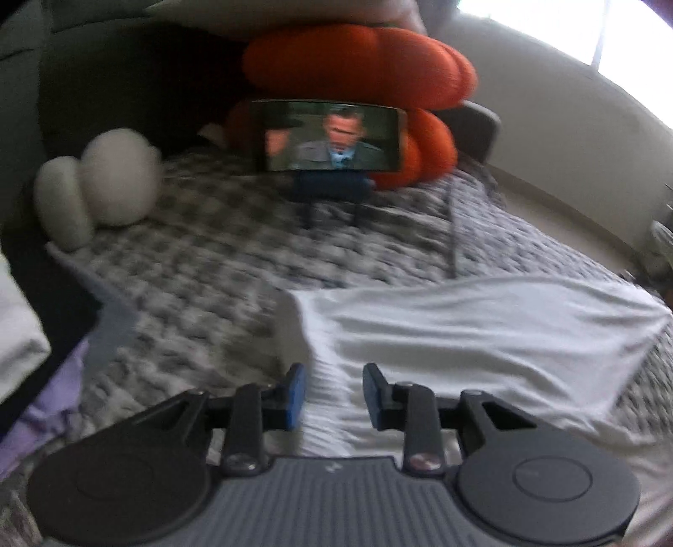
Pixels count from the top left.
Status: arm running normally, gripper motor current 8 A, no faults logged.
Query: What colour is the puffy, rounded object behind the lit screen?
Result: Orange-red
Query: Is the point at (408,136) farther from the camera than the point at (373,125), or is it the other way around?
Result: point at (408,136)
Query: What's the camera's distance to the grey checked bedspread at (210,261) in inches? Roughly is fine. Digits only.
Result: 11
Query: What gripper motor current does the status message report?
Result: 8 A
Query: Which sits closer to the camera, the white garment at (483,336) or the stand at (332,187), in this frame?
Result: white garment
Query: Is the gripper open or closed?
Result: Open
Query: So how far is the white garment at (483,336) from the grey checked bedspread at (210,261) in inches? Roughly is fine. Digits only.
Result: 9
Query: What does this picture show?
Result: A gripper points over a bed with a checked cover, where a white garment is spread out in front of a phone-like screen on a stand, with cushions and soft objects behind.
